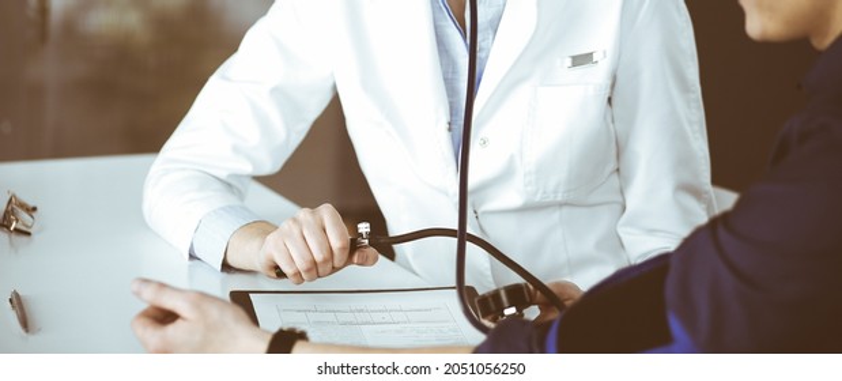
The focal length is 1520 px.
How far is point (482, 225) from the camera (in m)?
1.831
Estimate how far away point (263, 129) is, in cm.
186.8
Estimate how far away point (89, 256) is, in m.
1.684
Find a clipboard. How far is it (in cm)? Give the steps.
Pixel: (365, 315)
Opposite edges: (231, 301), (482, 334)
Size in pixels = sqrt((482 - 231)^2 + (334 - 301)^2) = 253 px
Actual size: about 24.8 cm
Distance = focal length * actual size / size in pixels = 1520 * 24.8 / 253 = 149.0 cm
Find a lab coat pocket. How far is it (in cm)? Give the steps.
Pixel: (567, 142)
Opposite edges: (552, 200), (582, 85)
Size in pixels = sqrt((582 - 552)^2 + (200 - 85)^2) = 119 px
Actual size: about 14.1 cm
Distance = focal length * actual size / size in pixels = 1520 * 14.1 / 119 = 180.1 cm
